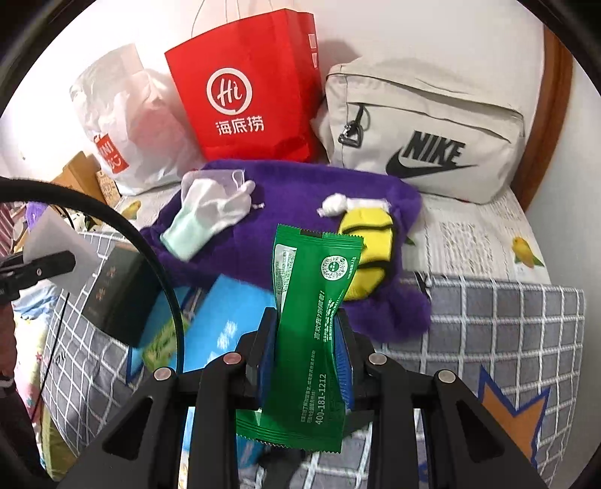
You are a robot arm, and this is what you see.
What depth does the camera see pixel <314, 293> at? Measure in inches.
4.8 inches
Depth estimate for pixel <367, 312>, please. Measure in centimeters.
18.4 centimeters
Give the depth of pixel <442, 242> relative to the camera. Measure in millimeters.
261 millimeters
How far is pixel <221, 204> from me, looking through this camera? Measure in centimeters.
28.0 centimeters
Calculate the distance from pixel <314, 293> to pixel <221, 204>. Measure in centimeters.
21.3 centimeters
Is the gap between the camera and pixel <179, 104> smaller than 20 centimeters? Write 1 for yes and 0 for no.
0
